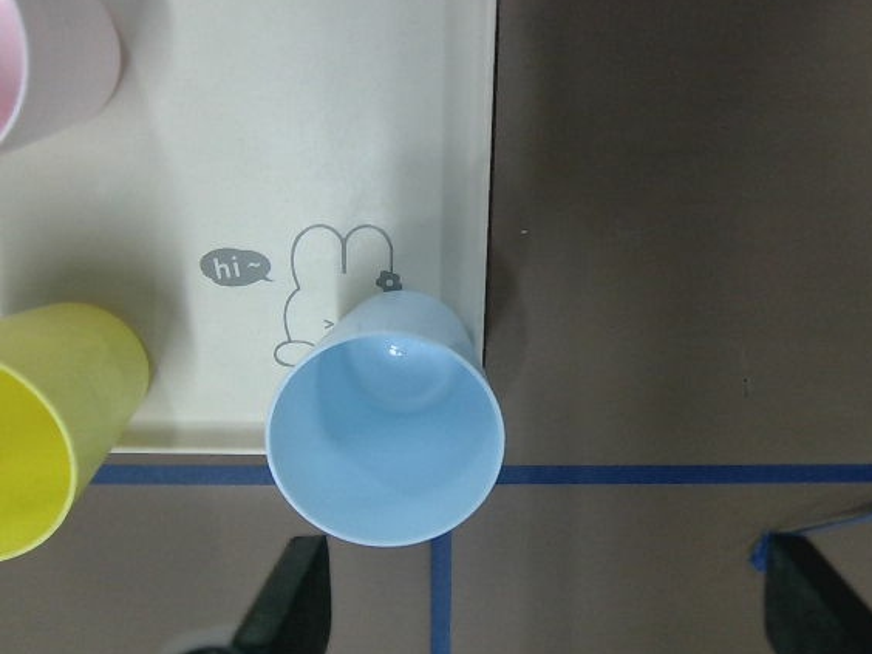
Does a leftward nudge carry the tray near (283,164) away from the centre or toward the centre of the image?
Away from the centre
Reading the photo right to left like a line of Arabic text, do you come to the tray near (283,164) before or after the photo's centre?
After
